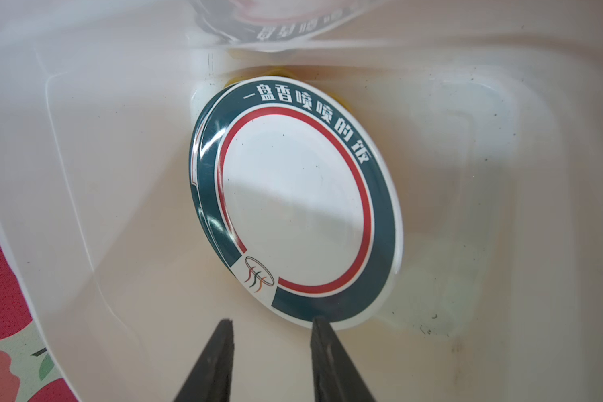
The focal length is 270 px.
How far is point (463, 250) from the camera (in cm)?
18.1
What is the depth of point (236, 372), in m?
0.207
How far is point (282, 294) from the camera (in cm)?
22.6
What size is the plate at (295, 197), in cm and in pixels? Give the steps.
Actual size ≈ 17.3 cm
Edge pixels: (237, 83), (357, 323)
Apparent size = √((357 - 237)² + (323 - 83)²) = 268 px
